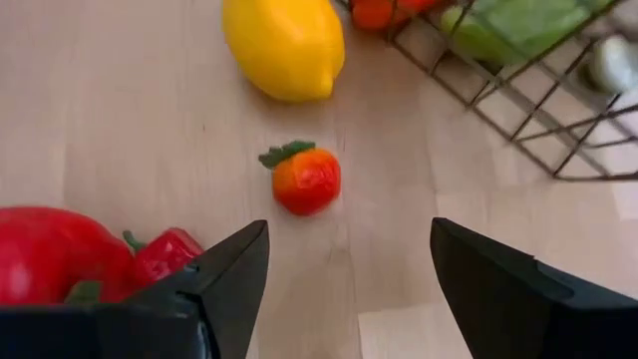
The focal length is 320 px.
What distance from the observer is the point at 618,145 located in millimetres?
179

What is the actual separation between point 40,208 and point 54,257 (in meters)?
0.024

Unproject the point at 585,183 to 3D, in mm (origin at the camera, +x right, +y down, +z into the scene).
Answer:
(145, 2, 174)

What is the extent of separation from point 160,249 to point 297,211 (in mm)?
62

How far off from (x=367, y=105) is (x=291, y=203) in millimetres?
74

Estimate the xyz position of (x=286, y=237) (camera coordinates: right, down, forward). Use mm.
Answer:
(-16, 29, 164)

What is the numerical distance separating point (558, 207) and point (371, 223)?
101 millimetres

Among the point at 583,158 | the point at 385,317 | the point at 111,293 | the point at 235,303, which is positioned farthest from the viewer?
the point at 583,158

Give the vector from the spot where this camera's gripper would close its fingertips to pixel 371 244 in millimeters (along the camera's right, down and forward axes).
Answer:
(16, 15, 55)

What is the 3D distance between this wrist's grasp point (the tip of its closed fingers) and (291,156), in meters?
0.055

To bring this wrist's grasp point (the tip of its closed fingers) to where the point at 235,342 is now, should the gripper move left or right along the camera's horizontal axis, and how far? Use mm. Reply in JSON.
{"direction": "left", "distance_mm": 30}

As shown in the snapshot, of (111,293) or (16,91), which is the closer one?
(111,293)

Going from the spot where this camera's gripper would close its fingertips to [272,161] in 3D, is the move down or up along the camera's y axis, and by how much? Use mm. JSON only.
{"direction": "up", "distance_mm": 28}

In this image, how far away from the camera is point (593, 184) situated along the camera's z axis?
0.174 meters

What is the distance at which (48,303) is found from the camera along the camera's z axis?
102 millimetres

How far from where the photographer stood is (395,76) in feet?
0.609

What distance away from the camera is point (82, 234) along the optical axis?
12.1cm

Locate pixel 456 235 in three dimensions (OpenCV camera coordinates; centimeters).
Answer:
(3.8, 1.6, 9.0)

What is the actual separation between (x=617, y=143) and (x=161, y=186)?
244 mm

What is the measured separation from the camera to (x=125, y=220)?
0.164 m

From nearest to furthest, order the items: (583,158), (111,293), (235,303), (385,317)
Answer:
(235,303) < (111,293) < (385,317) < (583,158)

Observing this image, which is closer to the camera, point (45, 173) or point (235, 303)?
point (235, 303)

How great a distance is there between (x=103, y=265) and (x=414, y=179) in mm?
147

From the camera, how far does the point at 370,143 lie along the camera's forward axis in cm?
17.7

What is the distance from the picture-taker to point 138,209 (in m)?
0.165

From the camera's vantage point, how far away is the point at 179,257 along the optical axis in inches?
5.54
